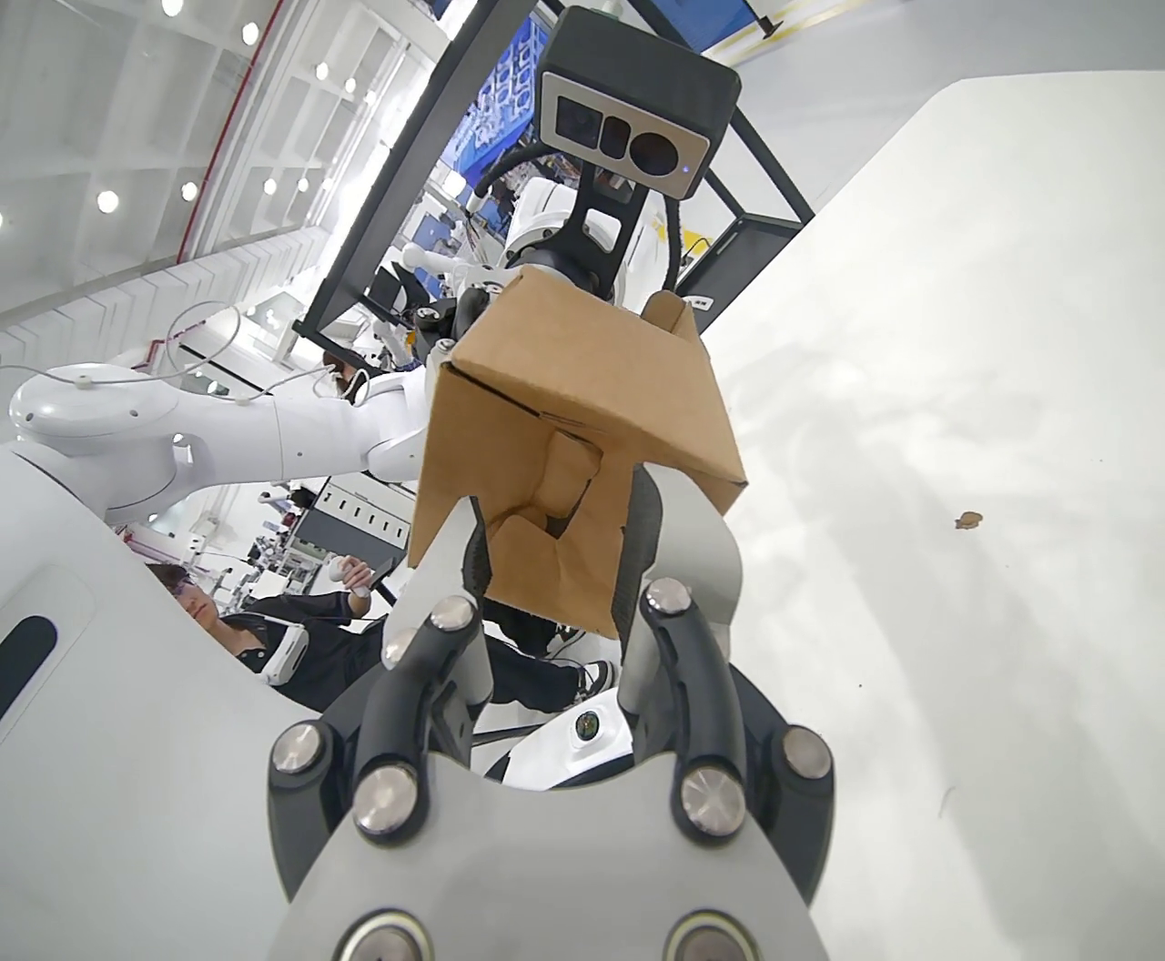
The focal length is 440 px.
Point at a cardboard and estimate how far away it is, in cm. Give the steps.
Pixel: (560, 391)
Edges: (428, 426), (744, 484)
Span in the image = √((744 − 428)² + (484 − 426)²) = 321 px
Real span ≈ 8.5 cm
Distance from the camera = focal length × real span / span in the image = 440 × 8.5 / 321 = 11.7 cm
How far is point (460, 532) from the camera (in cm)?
10.1
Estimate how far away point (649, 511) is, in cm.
9.6
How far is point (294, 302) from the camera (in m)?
4.747
